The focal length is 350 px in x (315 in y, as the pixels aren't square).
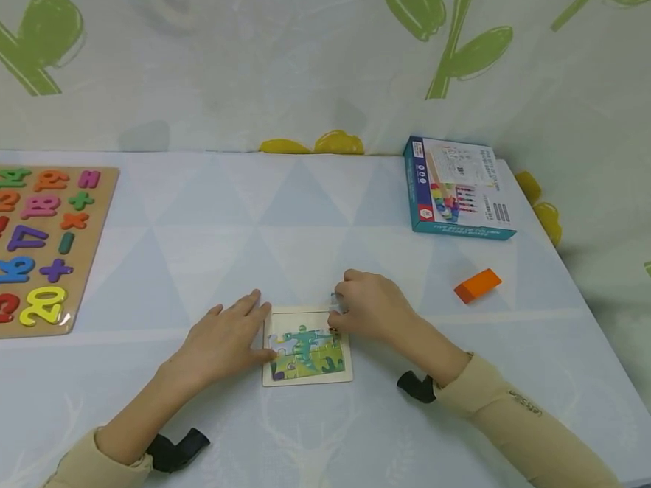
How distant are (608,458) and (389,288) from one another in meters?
0.361

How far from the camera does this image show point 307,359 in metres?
0.435

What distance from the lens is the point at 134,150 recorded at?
0.601 metres

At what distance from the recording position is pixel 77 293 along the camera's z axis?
0.454 metres

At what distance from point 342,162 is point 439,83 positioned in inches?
8.55

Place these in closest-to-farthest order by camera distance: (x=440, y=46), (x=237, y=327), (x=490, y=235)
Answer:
1. (x=237, y=327)
2. (x=440, y=46)
3. (x=490, y=235)

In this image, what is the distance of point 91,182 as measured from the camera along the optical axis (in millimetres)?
546

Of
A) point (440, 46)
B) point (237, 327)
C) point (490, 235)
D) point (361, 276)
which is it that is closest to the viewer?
point (237, 327)

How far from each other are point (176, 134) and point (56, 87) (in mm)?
160

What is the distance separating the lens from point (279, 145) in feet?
2.048

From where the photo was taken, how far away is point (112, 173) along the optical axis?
566 mm

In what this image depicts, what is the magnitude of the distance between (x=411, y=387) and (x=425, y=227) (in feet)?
0.896

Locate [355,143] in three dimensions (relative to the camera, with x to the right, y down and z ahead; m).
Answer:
(0.057, -0.209, 0.648)

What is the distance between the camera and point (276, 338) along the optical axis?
0.441m

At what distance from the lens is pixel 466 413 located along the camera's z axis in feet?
1.080

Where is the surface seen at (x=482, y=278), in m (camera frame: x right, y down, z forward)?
(0.234, 0.056, 0.506)

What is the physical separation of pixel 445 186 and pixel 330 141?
225 millimetres

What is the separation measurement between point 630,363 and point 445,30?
1.947 feet

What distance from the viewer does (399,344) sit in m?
0.360

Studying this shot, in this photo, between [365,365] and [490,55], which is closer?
[365,365]

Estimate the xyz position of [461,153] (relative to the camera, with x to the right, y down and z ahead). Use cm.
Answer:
(25.5, -18.8, 64.1)

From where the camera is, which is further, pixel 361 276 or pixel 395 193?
pixel 395 193

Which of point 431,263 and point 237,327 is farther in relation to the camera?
point 431,263
